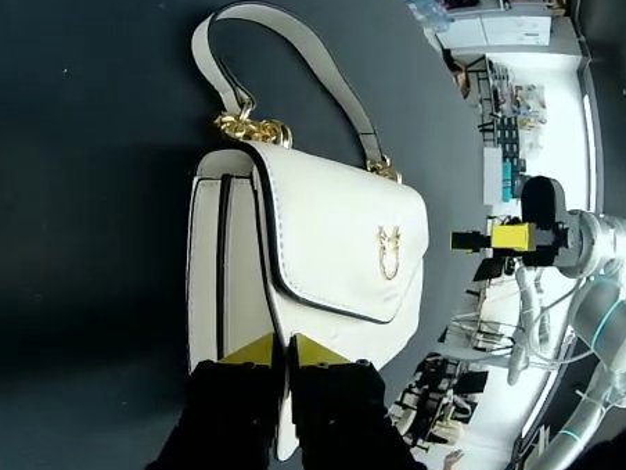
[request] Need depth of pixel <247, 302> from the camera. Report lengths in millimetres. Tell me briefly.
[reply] I'd say 120 millimetres.
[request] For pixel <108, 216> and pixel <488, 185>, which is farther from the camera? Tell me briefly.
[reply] pixel <488, 185>
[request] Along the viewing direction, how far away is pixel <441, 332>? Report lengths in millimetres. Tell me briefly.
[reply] 666 millimetres or so.
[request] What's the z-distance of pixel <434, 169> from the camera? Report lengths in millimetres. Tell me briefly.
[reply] Around 458 millimetres.
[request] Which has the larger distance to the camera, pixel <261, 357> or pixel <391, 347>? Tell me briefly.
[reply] Pixel <391, 347> is more distant.
